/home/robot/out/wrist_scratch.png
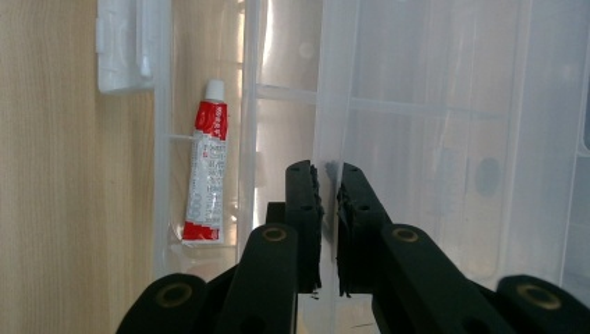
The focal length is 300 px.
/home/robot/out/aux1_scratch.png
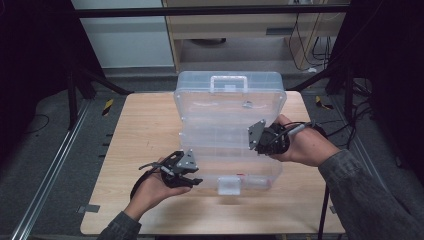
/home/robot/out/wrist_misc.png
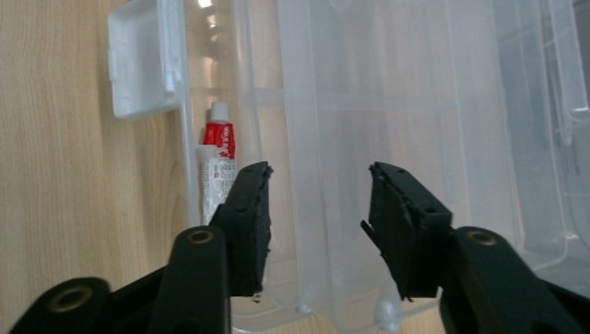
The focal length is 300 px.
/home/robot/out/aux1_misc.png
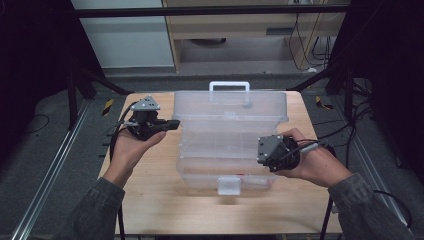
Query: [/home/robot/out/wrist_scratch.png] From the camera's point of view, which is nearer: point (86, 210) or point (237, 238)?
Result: point (86, 210)
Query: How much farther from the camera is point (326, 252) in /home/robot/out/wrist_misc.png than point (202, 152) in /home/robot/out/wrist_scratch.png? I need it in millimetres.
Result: 46 millimeters
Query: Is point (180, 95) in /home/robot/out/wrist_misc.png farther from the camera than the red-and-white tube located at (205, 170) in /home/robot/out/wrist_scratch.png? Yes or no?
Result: no
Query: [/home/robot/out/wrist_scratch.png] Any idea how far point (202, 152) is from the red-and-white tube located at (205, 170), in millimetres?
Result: 14 millimeters
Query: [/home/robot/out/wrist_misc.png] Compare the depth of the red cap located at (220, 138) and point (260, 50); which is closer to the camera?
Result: the red cap located at (220, 138)
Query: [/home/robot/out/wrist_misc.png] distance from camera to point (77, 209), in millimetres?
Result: 209 millimeters
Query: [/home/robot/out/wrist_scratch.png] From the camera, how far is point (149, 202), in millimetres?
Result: 240 millimeters
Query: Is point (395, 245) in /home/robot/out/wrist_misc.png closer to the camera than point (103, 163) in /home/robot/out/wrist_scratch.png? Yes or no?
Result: yes
